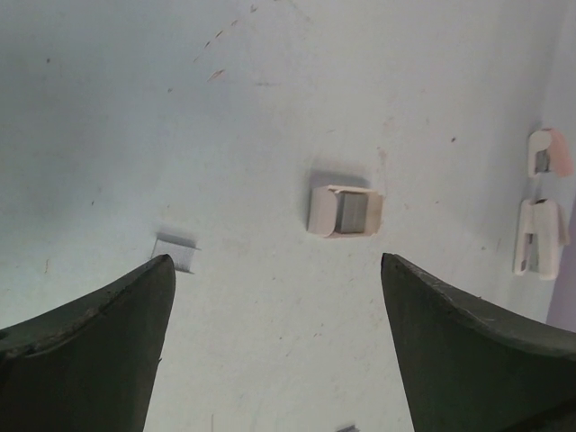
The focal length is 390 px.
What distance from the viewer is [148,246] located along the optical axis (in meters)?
0.181

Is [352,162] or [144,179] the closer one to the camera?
[144,179]

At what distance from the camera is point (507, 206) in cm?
48.8

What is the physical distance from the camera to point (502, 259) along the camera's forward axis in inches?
19.82

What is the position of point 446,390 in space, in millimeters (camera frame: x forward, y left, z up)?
(91, -37, -41)

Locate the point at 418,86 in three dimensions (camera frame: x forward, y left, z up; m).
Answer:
(0.317, -0.106, 0.106)

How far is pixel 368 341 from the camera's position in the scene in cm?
31.8

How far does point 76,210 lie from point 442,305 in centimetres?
14.2

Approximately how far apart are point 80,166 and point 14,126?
2.6 cm

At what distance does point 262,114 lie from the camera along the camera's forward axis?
216 mm

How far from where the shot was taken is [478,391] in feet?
0.252

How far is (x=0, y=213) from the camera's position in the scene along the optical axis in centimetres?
14.0

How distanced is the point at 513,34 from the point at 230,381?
18.30 inches

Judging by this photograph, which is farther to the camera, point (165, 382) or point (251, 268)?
point (251, 268)

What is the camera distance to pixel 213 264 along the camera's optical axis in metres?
0.207

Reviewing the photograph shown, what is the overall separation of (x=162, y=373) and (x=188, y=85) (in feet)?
0.472

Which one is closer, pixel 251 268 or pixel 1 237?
pixel 1 237
